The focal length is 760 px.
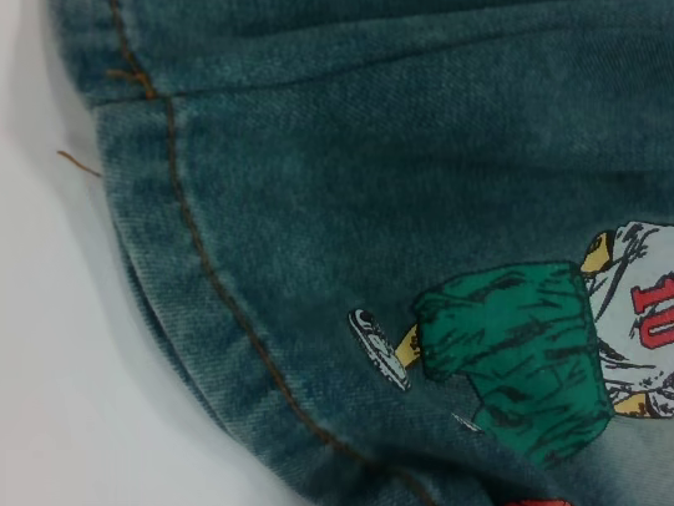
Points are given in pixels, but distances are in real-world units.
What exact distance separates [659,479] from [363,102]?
5.79 inches

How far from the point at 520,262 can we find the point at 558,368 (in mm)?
32

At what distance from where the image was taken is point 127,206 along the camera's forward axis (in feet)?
0.55

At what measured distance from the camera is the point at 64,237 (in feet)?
0.54

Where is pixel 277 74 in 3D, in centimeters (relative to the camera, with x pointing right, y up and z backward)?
(-1.4, 4.1, -17.4)

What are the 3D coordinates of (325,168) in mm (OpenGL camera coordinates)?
(-3, 21, -189)

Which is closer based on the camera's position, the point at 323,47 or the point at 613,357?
the point at 323,47

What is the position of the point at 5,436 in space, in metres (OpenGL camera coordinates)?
(-0.069, -0.038, -0.156)

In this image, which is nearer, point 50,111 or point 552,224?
point 50,111

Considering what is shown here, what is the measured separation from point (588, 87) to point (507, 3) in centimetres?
3.2

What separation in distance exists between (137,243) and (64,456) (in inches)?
1.90

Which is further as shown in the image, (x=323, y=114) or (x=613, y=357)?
(x=613, y=357)

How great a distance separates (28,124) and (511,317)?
134 mm

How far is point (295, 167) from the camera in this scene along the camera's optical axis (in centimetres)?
18.5

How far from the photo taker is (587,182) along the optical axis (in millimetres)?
230

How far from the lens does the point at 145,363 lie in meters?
0.17

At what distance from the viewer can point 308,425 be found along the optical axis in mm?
175

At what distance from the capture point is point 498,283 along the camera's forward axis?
0.705ft

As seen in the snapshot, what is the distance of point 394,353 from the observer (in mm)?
200

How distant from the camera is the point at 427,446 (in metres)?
0.18

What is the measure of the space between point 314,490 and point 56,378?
0.210ft
